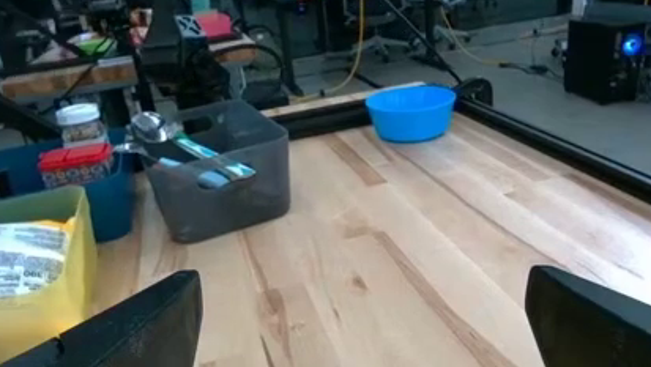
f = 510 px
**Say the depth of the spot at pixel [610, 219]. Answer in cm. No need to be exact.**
44cm

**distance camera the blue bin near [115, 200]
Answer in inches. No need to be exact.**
20in

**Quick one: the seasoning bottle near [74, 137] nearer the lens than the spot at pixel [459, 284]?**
no

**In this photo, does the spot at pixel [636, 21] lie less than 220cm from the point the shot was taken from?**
no

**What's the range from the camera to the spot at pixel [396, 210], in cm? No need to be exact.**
51cm

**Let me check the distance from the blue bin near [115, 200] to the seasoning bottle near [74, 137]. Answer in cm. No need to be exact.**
12cm

